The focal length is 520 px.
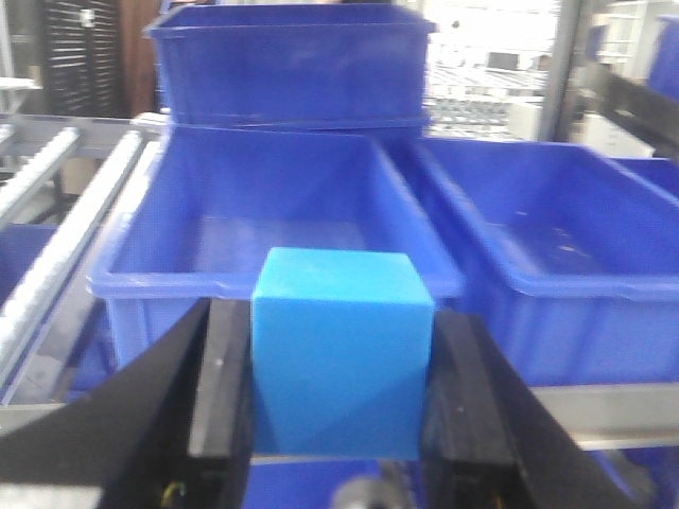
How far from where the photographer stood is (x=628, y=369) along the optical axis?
622mm

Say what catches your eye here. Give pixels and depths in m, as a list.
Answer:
- blue block (342, 338): 0.101 m

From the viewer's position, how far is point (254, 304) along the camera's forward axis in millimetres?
104

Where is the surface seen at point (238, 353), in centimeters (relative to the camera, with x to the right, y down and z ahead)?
(-1.7, 2.3, 9.9)

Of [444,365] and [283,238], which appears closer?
[444,365]

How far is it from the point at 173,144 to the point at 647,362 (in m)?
0.729

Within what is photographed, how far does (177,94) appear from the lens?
34.62 inches

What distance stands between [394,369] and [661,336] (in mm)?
629

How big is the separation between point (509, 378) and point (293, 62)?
0.846 metres

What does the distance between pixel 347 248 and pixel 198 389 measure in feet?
2.615

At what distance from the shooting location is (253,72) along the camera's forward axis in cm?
87.7

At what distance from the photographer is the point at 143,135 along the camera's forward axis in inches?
49.09

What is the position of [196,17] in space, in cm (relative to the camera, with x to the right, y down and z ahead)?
(-26.1, -43.1, 105.8)

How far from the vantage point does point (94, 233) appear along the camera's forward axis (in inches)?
35.19

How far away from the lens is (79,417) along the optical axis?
72 millimetres

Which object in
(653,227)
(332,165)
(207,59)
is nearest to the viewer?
(653,227)

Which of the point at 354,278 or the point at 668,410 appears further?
the point at 668,410

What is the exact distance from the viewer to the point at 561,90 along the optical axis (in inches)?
52.10
